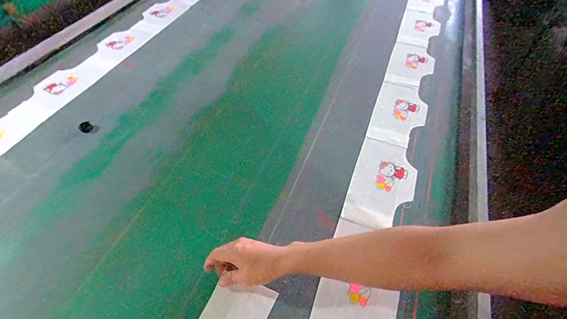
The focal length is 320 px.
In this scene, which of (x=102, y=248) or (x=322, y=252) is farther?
(x=102, y=248)

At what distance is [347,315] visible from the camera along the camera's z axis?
0.54m

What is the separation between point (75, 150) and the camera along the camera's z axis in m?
0.77

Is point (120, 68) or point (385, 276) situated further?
point (120, 68)

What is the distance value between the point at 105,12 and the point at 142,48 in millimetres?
364

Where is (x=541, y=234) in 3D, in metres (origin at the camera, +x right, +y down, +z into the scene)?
(0.269, 0.078, 0.335)

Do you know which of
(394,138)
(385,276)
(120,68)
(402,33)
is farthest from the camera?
(402,33)

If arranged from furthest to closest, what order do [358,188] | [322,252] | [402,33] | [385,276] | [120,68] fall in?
[402,33] → [120,68] → [358,188] → [322,252] → [385,276]

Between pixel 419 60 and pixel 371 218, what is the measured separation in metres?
0.66

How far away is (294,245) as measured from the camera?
528mm

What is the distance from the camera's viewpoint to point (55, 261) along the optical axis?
0.72m

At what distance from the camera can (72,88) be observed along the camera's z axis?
2.884ft

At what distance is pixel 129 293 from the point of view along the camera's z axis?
77.6 cm

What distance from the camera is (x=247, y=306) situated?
21.23 inches

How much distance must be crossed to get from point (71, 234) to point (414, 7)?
1.43 metres

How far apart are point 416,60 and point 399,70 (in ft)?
0.34

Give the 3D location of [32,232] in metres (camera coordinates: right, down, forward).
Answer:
(-0.555, 0.162, 0.710)

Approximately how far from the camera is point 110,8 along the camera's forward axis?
1.21m

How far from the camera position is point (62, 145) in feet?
2.48

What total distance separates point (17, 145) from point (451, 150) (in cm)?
90.8

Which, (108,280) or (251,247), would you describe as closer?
(251,247)

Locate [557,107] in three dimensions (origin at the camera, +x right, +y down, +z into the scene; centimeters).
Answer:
(26.2, -5.0, 30.7)

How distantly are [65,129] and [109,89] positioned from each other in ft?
0.50
